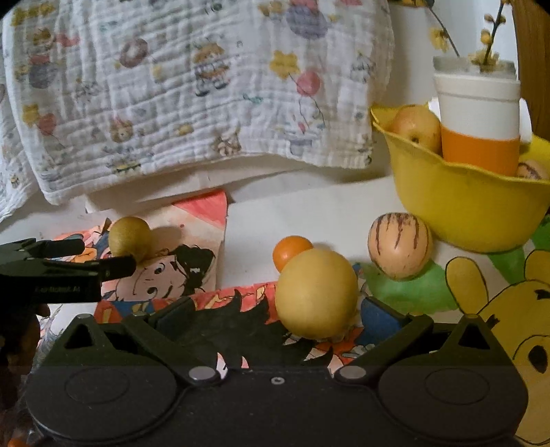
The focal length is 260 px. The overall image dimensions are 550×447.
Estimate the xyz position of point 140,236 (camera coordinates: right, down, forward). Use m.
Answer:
(-0.151, 0.000, 0.253)

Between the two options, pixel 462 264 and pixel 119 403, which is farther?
pixel 462 264

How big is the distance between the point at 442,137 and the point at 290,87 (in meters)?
0.152

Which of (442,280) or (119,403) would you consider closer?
(119,403)

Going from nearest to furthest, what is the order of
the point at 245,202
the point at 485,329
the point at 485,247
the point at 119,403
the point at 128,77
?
1. the point at 119,403
2. the point at 485,329
3. the point at 485,247
4. the point at 128,77
5. the point at 245,202

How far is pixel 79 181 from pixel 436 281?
38.8 cm

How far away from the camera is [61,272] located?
0.121 m

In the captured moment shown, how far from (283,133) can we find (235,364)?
0.713 feet

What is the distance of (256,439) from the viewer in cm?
3.6

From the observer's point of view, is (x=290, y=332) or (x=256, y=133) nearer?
(x=290, y=332)

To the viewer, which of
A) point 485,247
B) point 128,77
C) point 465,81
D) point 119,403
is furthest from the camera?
point 128,77

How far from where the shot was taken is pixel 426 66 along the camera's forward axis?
0.730 feet

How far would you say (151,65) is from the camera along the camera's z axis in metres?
0.202

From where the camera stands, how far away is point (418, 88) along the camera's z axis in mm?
243

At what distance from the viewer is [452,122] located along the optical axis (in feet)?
0.523

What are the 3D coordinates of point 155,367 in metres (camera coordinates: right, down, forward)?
(-0.031, 0.033, 0.053)

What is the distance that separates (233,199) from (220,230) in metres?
0.061

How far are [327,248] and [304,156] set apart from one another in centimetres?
10.0

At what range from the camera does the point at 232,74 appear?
21.7cm

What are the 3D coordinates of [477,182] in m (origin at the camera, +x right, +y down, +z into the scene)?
(0.130, -0.035, 0.127)

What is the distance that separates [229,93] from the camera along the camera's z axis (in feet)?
0.756

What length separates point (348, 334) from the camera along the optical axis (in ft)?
0.532

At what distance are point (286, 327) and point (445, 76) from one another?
223 millimetres
